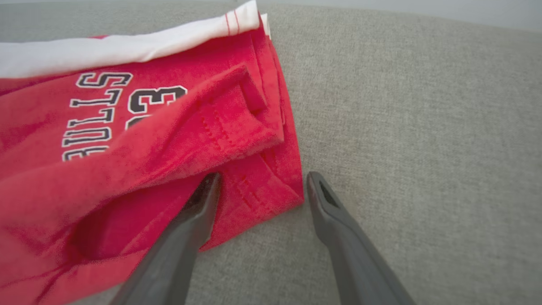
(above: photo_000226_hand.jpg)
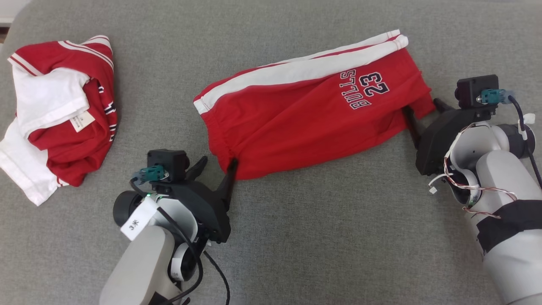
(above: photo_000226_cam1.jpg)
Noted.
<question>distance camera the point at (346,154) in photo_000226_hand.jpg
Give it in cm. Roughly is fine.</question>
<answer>11</answer>
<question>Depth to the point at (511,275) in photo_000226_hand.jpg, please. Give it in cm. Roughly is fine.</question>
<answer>8</answer>
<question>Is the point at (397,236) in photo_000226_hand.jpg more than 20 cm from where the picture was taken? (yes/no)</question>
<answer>no</answer>
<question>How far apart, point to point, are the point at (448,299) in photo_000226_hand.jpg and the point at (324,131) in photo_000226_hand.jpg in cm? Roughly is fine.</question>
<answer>9</answer>
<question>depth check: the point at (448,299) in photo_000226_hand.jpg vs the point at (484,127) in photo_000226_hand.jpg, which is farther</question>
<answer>point at (484,127) in photo_000226_hand.jpg</answer>
